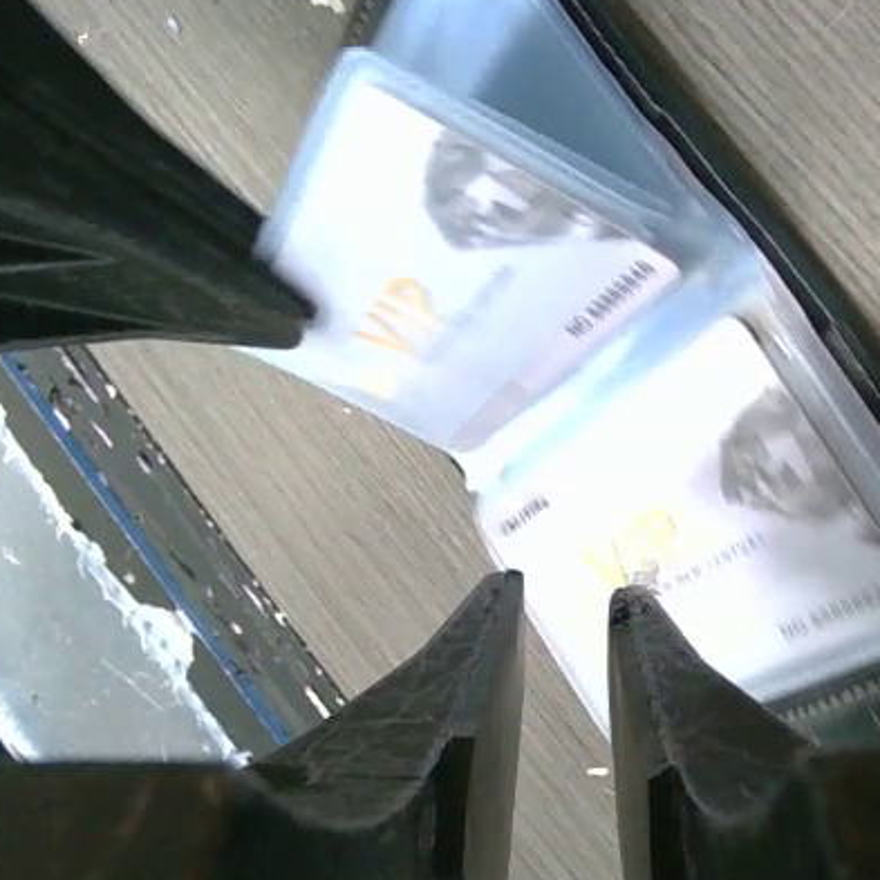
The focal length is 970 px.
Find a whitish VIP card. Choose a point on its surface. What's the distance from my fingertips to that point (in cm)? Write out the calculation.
Where the fingertips would meet: pixel (562, 604), depth ≈ 14.9 cm
Whitish VIP card: pixel (471, 278), depth ≈ 16.5 cm
Forward = object depth − fingertip depth = 16.5 − 14.9 = 1.6 cm
Right of the fingertips ≈ -1.6 cm
Down from the fingertips ≈ -5.4 cm
Total distance = √(forward² + right² + down²) = √(1.6² + (-1.6)² + (-5.4)²) = 5.9 cm
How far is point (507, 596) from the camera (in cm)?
13.6
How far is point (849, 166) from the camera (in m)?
0.137
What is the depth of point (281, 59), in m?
0.206
